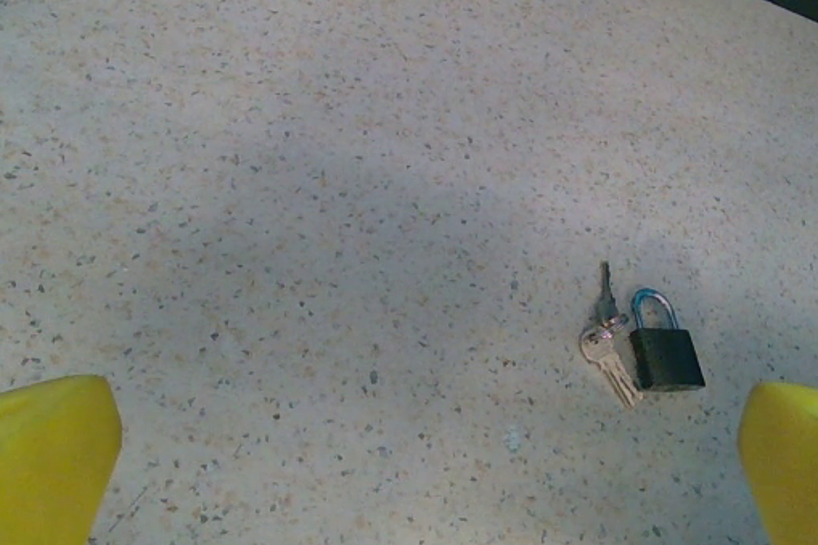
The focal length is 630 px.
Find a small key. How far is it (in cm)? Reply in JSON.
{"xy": [598, 340], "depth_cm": 29.9}
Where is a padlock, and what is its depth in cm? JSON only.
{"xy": [666, 354], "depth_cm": 29.6}
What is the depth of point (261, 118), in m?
0.299
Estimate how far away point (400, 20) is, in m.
0.371
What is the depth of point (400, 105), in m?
0.335
